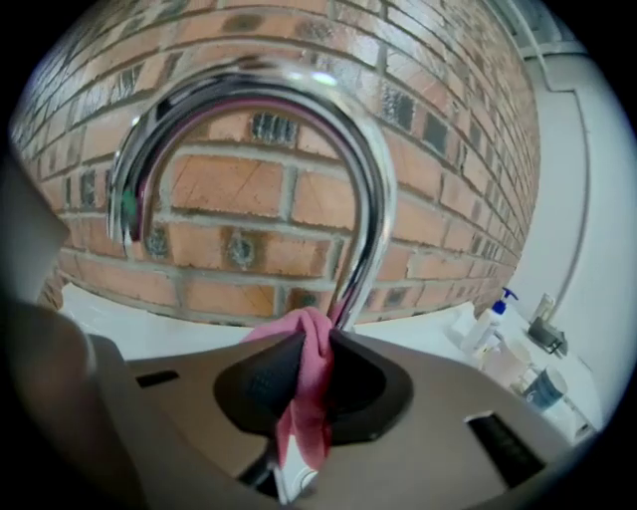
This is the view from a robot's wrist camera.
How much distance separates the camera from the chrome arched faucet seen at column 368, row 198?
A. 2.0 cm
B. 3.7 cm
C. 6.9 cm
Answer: C
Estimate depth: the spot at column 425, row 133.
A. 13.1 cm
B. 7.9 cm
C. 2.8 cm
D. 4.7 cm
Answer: A
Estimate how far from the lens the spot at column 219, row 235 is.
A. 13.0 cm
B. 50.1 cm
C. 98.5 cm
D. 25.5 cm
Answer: A
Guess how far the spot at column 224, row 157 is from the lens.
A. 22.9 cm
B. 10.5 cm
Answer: B
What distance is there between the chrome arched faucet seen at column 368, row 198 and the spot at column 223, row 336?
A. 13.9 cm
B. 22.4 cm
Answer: B
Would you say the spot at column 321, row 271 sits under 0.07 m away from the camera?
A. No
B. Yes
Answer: A
